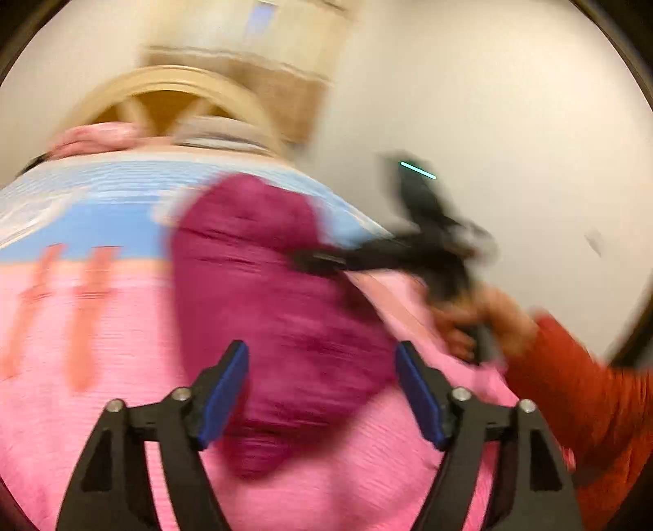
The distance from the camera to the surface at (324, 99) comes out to 1.55 m.
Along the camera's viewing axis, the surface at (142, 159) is 0.77 m out.
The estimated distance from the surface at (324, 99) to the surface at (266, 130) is 0.51 m.
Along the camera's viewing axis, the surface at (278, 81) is 1.36 m out.
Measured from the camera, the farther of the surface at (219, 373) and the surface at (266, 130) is the surface at (266, 130).
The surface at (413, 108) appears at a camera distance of 1.38 m.
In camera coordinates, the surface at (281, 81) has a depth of 1.37 m.
